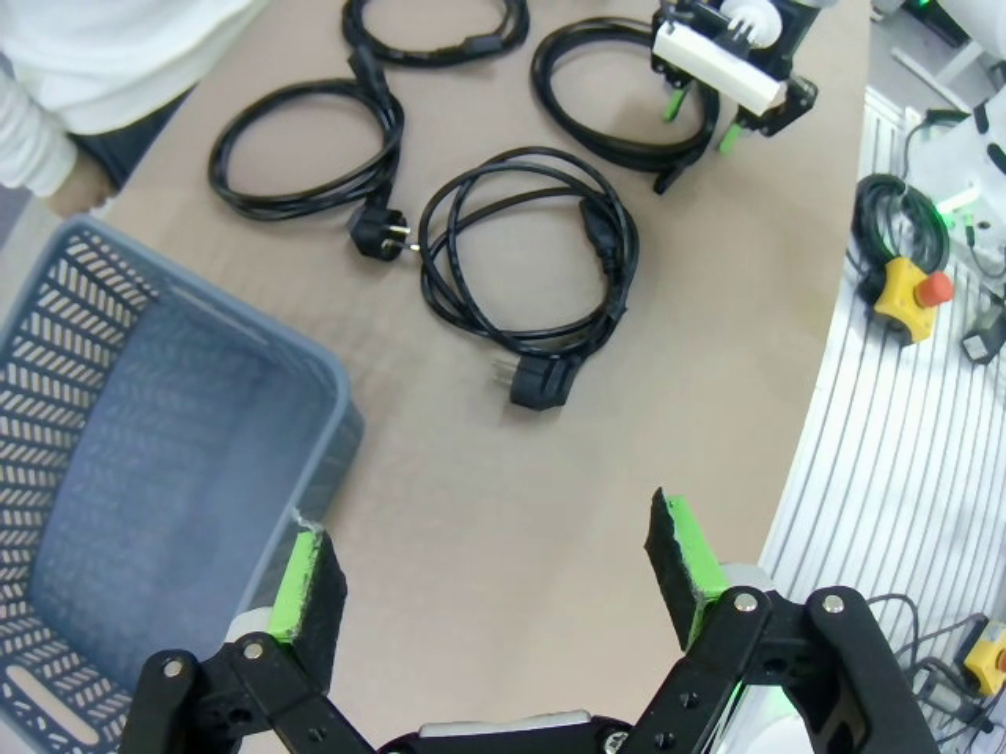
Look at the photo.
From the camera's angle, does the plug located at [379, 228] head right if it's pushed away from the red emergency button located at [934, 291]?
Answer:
no
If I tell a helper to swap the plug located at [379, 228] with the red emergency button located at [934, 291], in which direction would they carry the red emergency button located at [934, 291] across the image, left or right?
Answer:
left
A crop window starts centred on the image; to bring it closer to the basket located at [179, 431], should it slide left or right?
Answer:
left
